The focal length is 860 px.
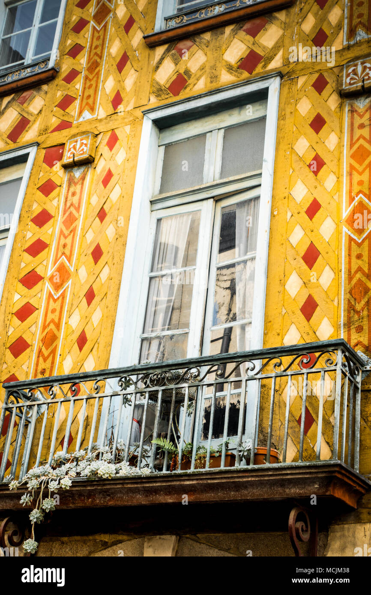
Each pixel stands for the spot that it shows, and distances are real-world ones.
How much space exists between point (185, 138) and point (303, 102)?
1.42m

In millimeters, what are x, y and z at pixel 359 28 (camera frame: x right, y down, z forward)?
(1600, -2476, 7898)

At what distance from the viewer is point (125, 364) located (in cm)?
790

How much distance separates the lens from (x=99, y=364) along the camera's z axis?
26.0ft

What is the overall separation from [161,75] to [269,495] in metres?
4.94

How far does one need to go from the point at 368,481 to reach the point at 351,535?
398 mm

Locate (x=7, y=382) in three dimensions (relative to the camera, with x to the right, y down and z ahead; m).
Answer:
(-1.69, 0.81, 8.15)

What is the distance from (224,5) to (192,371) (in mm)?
4118

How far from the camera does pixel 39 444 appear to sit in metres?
7.31

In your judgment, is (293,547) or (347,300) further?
(347,300)

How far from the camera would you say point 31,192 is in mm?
9359

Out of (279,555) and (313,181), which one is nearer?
(279,555)

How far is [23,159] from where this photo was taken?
978 cm

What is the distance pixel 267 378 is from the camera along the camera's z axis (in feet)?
22.2

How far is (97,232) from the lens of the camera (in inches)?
340

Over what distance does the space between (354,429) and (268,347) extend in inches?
36.5

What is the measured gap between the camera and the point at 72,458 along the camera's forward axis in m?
7.18

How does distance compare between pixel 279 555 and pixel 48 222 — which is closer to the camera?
pixel 279 555

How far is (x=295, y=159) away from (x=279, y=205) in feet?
1.53

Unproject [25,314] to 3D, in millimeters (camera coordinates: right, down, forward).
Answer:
(-1624, 176, 8680)

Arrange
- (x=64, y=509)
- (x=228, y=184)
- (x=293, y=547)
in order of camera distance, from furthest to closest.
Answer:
(x=228, y=184), (x=64, y=509), (x=293, y=547)

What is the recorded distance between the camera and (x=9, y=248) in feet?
30.0

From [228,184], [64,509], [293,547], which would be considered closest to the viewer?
[293,547]
